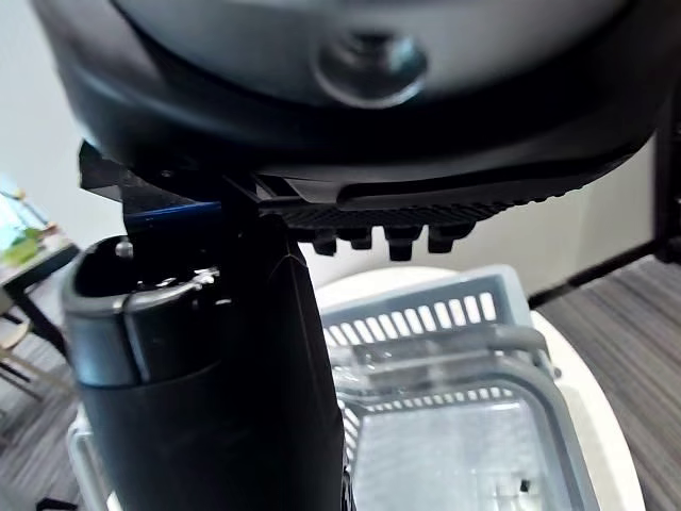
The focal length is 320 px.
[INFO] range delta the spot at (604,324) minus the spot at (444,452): 16.7 inches.
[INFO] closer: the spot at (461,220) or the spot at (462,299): The spot at (461,220).
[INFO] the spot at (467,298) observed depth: 14.5 inches.
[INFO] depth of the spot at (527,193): 2.7 inches.
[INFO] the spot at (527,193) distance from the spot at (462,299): 12.3 inches.
